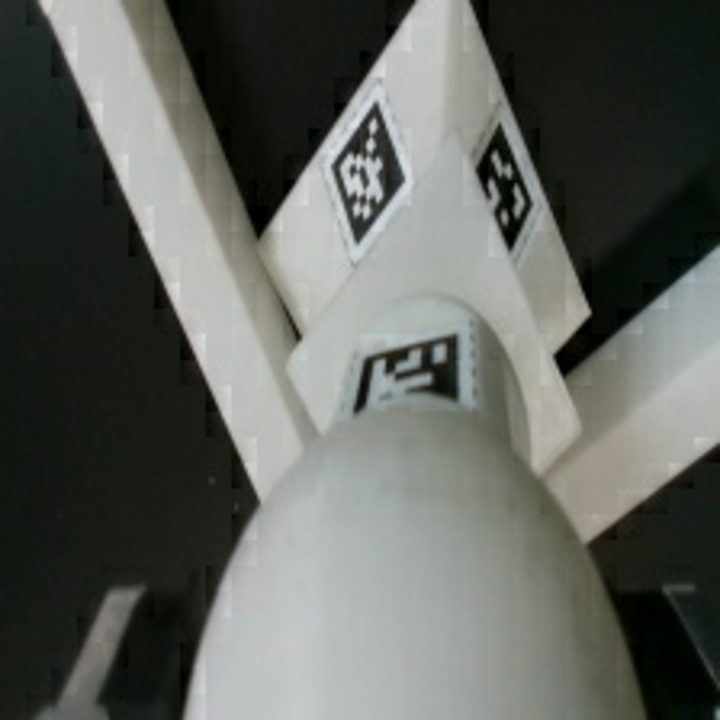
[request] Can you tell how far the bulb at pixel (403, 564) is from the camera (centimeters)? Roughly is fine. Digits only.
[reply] 6
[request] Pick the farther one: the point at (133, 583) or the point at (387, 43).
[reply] point at (133, 583)
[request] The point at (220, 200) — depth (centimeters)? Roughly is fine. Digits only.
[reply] 17
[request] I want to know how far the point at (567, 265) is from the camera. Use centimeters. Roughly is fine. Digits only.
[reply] 18
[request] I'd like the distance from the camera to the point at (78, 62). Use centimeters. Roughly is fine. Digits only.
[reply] 15
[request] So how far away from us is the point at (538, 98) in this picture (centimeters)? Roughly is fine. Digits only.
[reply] 17
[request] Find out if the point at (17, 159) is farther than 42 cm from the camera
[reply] no
